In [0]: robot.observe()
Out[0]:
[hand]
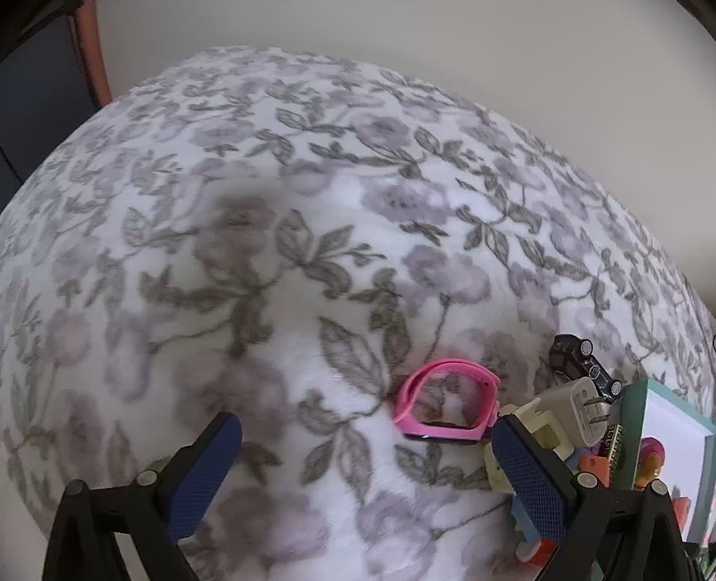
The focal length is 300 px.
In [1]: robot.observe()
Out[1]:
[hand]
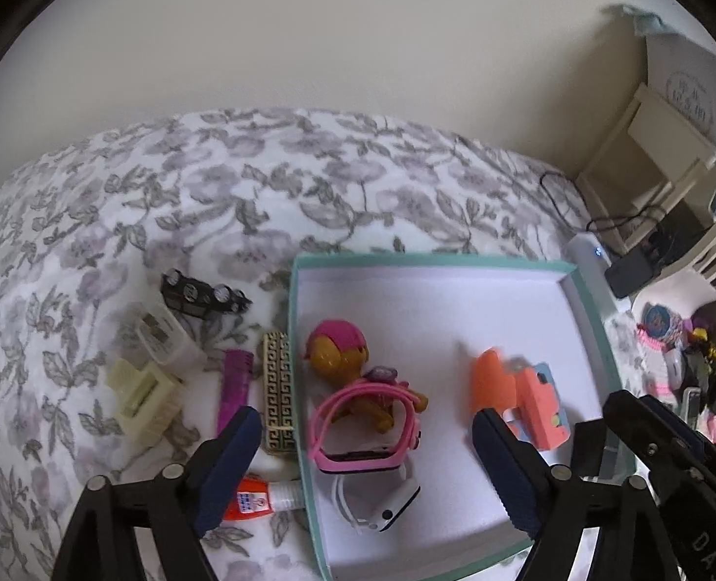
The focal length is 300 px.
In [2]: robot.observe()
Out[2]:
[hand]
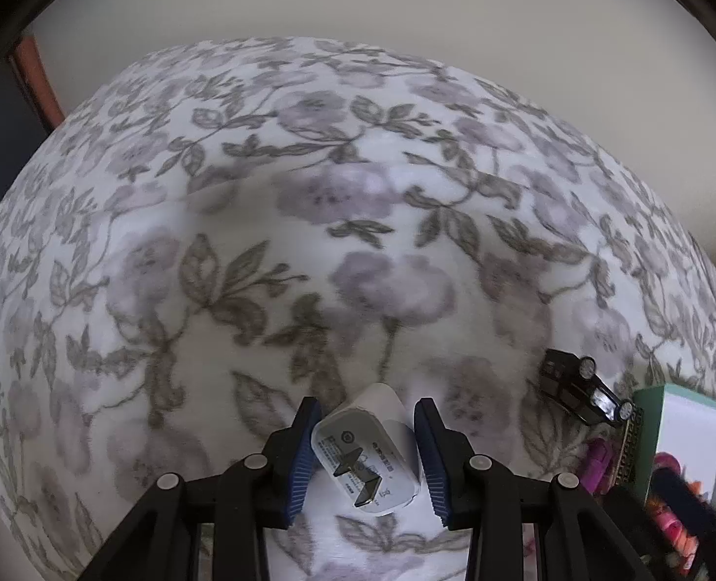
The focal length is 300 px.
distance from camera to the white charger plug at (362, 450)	0.09 meters
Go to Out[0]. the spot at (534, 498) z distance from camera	0.06 meters
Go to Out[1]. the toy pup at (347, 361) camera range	0.17 meters
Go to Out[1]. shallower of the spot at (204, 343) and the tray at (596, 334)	The spot at (204, 343)
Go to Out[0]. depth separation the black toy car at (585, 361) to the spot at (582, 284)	0.07 meters
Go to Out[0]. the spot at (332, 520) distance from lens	0.13 meters
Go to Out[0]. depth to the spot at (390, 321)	0.19 meters
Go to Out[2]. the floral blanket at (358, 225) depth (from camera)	0.17 meters
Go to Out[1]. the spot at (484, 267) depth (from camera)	0.25 meters
